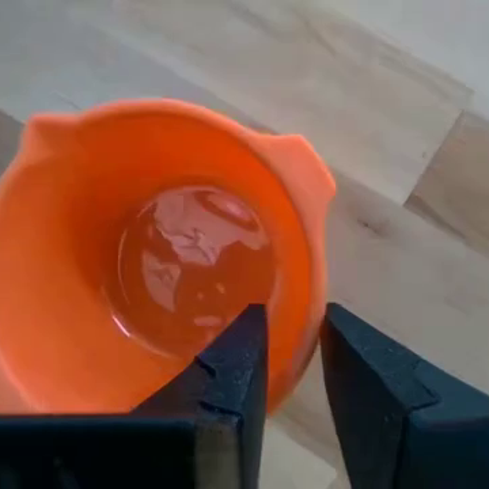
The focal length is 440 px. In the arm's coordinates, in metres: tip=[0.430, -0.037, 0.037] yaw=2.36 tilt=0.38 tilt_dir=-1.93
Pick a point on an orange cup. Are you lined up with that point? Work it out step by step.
Orange cup: at (154, 226)
Where the gripper would land: (299, 320)
Error right in the image: about -0.052 m
Error up in the image: about 0.025 m
Image right, in the arm's axes = (cos(yaw), sin(yaw)) = (cos(2.36), sin(2.36)) = (-0.710, 0.704)
Image up, in the arm's axes = (-sin(yaw), cos(yaw)) = (-0.704, -0.710)
Move = error right * image right + error up * image up = -0.052 * (-0.710, 0.704) + 0.025 * (-0.704, -0.710) = (0.019, -0.054) m
New position = tip + move = (0.430, -0.037) + (0.019, -0.054) = (0.449, -0.091) m
Distance to move = sqrt(0.019^2 + (-0.054)^2) = 0.057 m
Lined up (within 0.02 m)? 0.057 >= 0.02, so no
